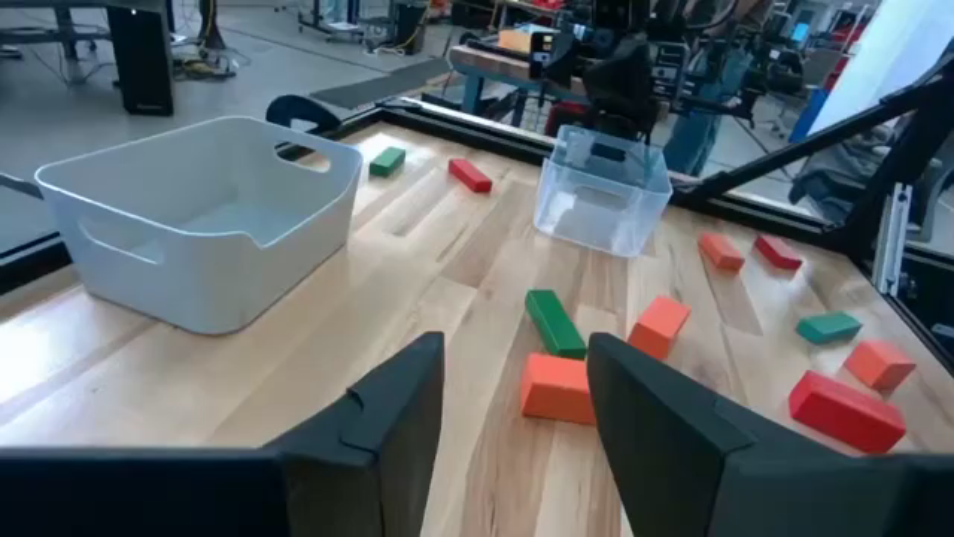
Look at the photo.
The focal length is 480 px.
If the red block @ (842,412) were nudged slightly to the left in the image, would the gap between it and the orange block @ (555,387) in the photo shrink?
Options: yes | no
yes
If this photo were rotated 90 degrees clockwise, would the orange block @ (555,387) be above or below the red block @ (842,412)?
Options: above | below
above
